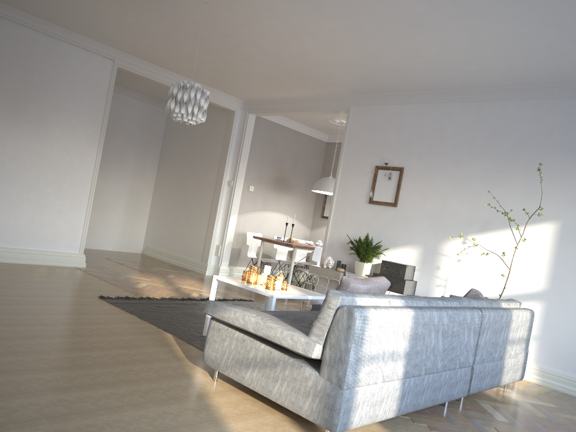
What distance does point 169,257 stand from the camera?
8.63 metres

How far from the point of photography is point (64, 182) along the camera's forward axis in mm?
6215

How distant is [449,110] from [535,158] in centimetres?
111

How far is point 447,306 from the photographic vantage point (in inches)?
129

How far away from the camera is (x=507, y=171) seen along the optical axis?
5086 mm

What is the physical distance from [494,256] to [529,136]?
1.23 meters

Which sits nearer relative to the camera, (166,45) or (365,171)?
(166,45)

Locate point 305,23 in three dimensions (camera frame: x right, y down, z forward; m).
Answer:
(0.15, -1.69, 4.48)

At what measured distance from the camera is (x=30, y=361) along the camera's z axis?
2848 millimetres

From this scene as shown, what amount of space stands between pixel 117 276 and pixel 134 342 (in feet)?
9.40

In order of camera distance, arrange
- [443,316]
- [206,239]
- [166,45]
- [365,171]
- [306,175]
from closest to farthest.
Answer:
1. [443,316]
2. [166,45]
3. [365,171]
4. [206,239]
5. [306,175]

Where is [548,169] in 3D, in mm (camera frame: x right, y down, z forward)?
(2474, -442, 4826)

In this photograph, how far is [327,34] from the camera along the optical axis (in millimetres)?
4631

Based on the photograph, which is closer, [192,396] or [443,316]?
[192,396]

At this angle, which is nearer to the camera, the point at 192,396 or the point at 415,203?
the point at 192,396

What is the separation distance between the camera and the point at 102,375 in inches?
111

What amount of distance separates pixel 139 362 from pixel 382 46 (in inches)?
135

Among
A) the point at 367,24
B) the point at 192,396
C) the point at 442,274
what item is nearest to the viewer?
the point at 192,396

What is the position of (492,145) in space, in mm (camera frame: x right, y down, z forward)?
(2108, -726, 5229)

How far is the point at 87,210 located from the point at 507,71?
5.06 meters

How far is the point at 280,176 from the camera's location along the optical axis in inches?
348

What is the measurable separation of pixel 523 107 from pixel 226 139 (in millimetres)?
4463

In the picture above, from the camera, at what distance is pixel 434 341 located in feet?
9.73
